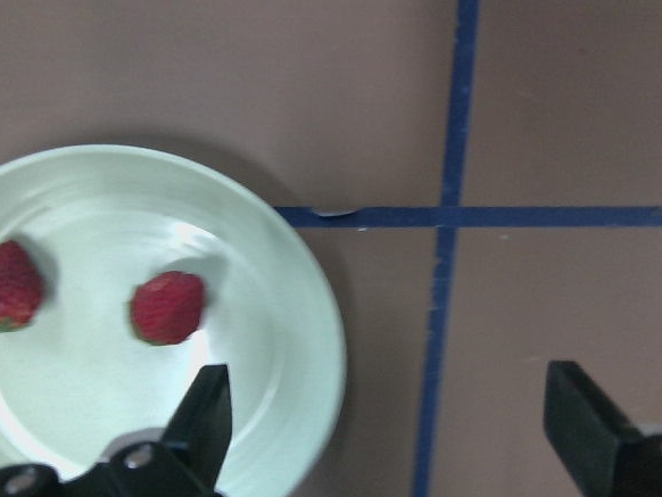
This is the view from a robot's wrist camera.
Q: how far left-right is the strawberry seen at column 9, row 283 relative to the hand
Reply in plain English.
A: With respect to the gripper tips, the lateral displacement of the strawberry seen at column 9, row 283 is 154 millimeters to the left.
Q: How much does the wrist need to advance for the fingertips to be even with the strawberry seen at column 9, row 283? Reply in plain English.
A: The remaining forward travel before the fingers are even with the strawberry seen at column 9, row 283 is 62 millimeters.
